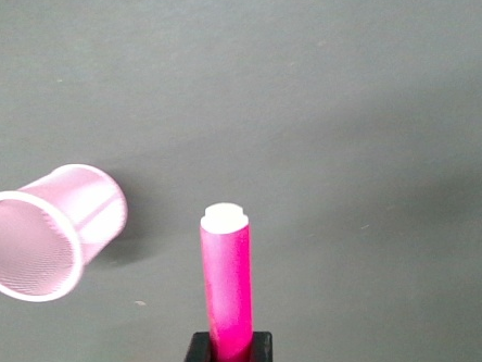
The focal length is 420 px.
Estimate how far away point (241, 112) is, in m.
0.356
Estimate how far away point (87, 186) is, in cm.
35.9
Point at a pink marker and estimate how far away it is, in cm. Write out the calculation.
Pixel: (227, 277)
Edge pixels: (212, 339), (252, 336)
Apparent size = √((252 − 212)² + (339 − 336)²) = 40 px
Physical size ≈ 1.4 cm
Distance from the camera = focal length × physical size ÷ apparent size = 420 × 1.4 ÷ 40 = 14.7 cm
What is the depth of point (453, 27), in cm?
32.0
